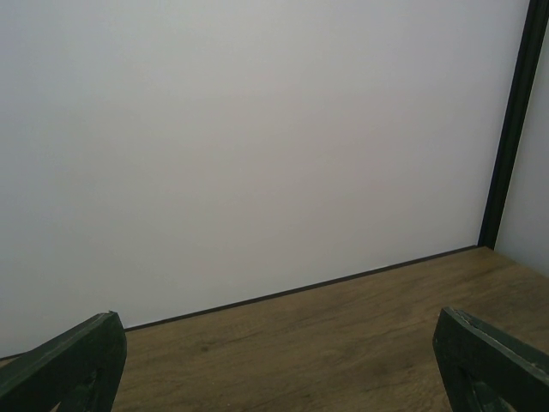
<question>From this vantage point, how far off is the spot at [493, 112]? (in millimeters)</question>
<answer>771 mm</answer>
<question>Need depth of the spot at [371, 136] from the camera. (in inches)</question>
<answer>26.9 in</answer>
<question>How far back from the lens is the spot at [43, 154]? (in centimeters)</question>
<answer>50.4 cm</answer>
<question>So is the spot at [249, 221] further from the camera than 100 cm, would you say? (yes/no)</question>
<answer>No</answer>
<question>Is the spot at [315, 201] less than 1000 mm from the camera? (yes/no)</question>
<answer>Yes</answer>
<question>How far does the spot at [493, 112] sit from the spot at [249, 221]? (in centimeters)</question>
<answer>61.9 cm</answer>
